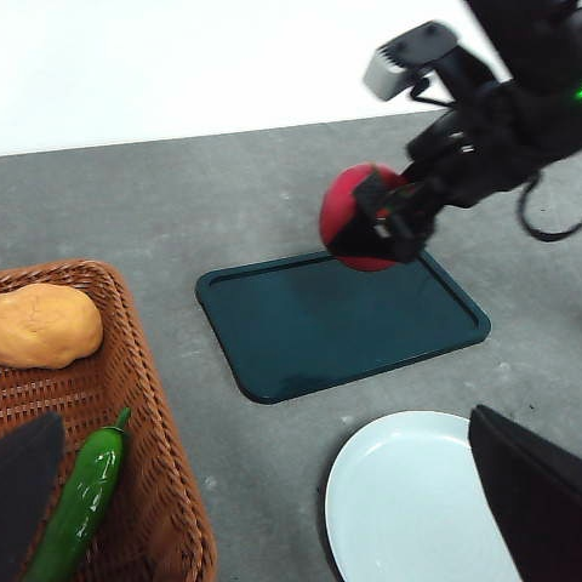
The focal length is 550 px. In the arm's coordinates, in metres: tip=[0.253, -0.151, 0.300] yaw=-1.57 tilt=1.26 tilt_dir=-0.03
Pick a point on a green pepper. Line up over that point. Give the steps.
Green pepper: at (85, 500)
Spot straight below the gripper: below the picture
Offset right in the picture ≈ -0.093 m
Offset up in the picture ≈ 0.112 m
Picture right, in the arm's axes = (cos(yaw), sin(yaw)) = (cos(-1.57), sin(-1.57)) = (0.001, -1.000)
Picture up, in the arm's axes = (-sin(yaw), cos(yaw)) = (1.000, 0.001)
Move = offset right * picture right + offset up * picture up = -0.093 * (0.001, -1.000) + 0.112 * (1.000, 0.001) = (0.112, 0.093) m
Goal = tip + move = (0.253, -0.151) + (0.112, 0.093) = (0.365, -0.058) m
Length of the move = sqrt(0.112^2 + 0.093^2) = 0.146 m
Lined up before the move (within 0.02 m)? 0.146 >= 0.02, so no
